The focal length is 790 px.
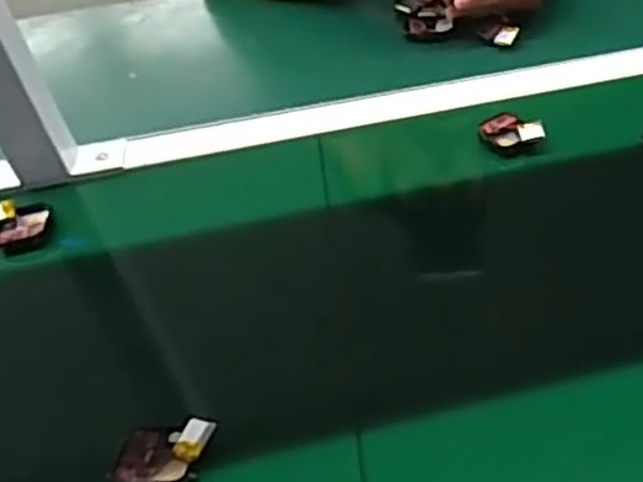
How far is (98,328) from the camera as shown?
2.603 ft

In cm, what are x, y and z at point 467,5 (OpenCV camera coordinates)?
(14.0, -22.4, 72.2)

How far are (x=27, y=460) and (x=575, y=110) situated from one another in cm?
56.2

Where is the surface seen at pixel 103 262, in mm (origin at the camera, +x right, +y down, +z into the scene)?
(-180, 16, 760)

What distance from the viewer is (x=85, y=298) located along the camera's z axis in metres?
0.766

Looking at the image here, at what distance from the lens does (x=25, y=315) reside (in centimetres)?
72.4

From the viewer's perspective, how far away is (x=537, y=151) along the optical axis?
620 millimetres

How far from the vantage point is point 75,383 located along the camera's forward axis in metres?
0.793

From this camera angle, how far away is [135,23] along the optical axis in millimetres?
892

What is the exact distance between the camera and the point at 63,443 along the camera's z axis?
801 millimetres

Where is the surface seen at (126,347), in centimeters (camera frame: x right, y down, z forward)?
(-17.4, 9.8, 82.4)

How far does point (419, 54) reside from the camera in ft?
2.495

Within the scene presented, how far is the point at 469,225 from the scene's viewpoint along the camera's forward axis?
1.167 metres

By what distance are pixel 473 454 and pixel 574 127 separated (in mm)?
319
